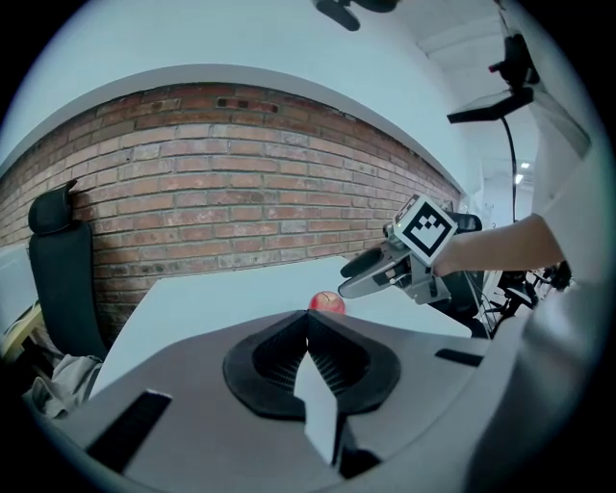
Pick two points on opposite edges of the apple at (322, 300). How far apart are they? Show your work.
True size: about 6.9 cm
Edge pixels: (311, 299), (344, 303)
Apparent size = sqrt((344 - 311)^2 + (303 - 299)^2) = 33 px
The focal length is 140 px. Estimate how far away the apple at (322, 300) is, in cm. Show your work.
Distance = focal length * true size / apparent size = 140 * 6.9 / 33 = 29.3 cm
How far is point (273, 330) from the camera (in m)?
0.08
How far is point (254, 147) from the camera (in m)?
0.44
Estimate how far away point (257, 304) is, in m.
0.37
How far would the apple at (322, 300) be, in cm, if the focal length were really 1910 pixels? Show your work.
Distance = focal length * true size / apparent size = 1910 * 6.9 / 33 = 399.4 cm
